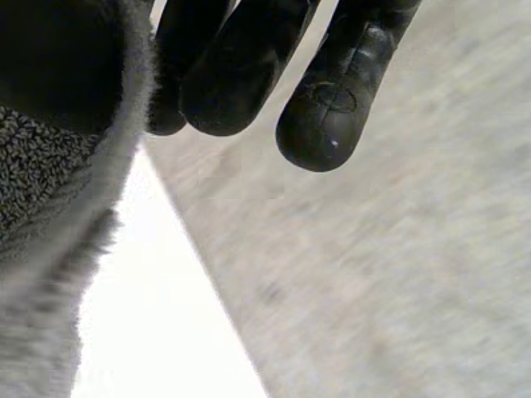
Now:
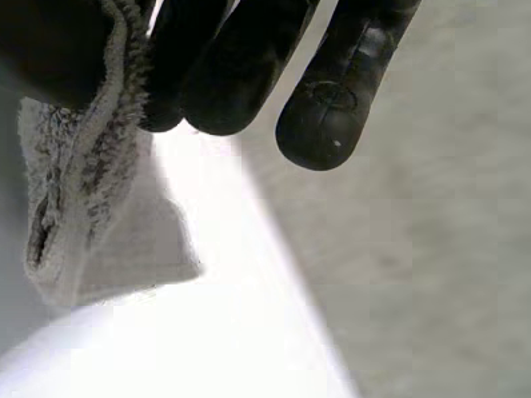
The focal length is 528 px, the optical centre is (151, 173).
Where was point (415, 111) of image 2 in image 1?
[391, 291]
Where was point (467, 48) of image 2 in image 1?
[431, 236]
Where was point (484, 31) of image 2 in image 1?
[445, 221]
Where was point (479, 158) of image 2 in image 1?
[455, 339]
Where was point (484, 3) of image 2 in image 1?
[442, 196]
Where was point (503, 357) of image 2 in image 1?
out of view
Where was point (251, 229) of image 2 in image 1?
out of view
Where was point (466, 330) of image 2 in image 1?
out of view
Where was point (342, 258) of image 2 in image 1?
out of view
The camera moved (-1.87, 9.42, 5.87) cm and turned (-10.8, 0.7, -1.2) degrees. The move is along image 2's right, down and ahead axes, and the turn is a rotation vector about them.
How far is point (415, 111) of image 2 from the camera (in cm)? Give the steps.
Same point in image 1: (391, 291)
Lens distortion: small
With the camera's turn undone = (391, 291) rotated by (10.8, -0.7, 1.2) degrees = (376, 194)
Parallax in y = 194 - 111 = 83 px
Pixels from centre = 194 - 173 = 21 px
Depth = (focal length * move down - pixels from centre * move ahead) / parallax = (528 * 9.42 - 21 * 5.87) / 83 = (4973.76 - 123.27) / 83 = 4850.49 / 83 = 58.4 cm
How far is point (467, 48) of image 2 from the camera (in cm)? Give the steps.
Same point in image 1: (431, 236)
Lens distortion: small
With the camera's turn undone = (431, 236) rotated by (10.8, -0.7, 1.2) degrees = (421, 142)
Parallax in y = 142 - 48 = 94 px
Pixels from centre = 142 - 173 = -31 px
Depth = (focal length * move down - pixels from centre * move ahead) / parallax = (528 * 9.42 - (-31) * 5.87) / 94 = (4973.76 - (-181.97)) / 94 = 5155.73 / 94 = 54.8 cm
